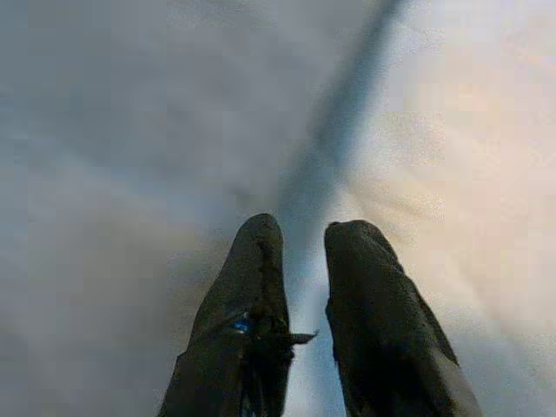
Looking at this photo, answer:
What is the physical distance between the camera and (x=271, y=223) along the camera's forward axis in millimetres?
94

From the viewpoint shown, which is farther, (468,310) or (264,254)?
(468,310)

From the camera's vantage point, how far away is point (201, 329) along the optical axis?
0.067m

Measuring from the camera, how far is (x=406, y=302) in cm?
6.7

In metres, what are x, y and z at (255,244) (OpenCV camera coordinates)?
(-0.005, 0.009, 0.082)

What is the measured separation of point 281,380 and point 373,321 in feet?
0.072

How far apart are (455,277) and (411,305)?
10.7cm

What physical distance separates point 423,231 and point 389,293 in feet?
0.390

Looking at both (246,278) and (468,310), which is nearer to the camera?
(246,278)

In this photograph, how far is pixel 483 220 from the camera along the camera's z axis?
0.542 feet

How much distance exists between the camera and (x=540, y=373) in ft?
0.431

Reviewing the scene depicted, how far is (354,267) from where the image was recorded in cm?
7.4

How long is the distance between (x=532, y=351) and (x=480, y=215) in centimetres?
5.9

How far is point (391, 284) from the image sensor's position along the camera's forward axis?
0.070 metres

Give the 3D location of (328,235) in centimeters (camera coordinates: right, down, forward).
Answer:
(1.3, 0.7, 9.0)

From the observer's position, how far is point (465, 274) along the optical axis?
0.157 m

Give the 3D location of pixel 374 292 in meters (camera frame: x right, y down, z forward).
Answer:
(0.019, 0.016, 0.068)

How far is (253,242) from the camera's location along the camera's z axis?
0.082m

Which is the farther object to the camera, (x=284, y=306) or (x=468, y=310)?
(x=468, y=310)

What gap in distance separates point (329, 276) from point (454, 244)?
112 mm

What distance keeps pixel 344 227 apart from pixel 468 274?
3.82 inches
